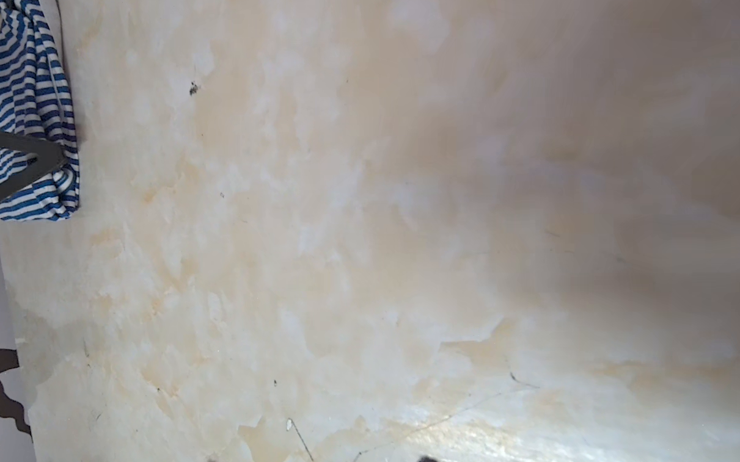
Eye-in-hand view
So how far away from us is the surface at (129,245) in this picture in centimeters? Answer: The depth is 29.3 centimeters.
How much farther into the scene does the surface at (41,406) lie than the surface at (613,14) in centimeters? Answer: 36.8 centimeters.
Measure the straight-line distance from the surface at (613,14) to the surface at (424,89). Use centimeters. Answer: About 5.5 centimeters.
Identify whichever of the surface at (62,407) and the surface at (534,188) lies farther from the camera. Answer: The surface at (62,407) is deeper.
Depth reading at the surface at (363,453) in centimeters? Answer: About 18.1 centimeters.
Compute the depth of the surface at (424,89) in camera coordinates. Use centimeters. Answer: The surface at (424,89) sits about 14.9 centimeters away.
